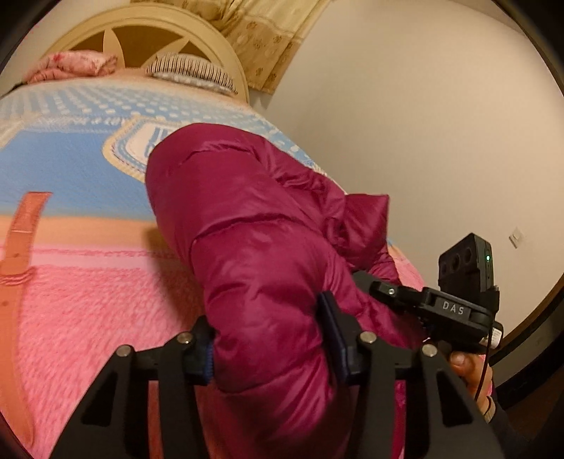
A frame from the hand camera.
Find which of pixel (442, 144) and pixel (227, 234) lies farther from the camera. pixel (442, 144)
For pixel (118, 328) and pixel (399, 143), which is farther from the camera? pixel (399, 143)
Camera-to-pixel (320, 383) range? Give it in centimeters. Leave out the unit. 7.3
please estimate depth for pixel (246, 313)
Give it in centimeters. Leave out the unit. 8.0
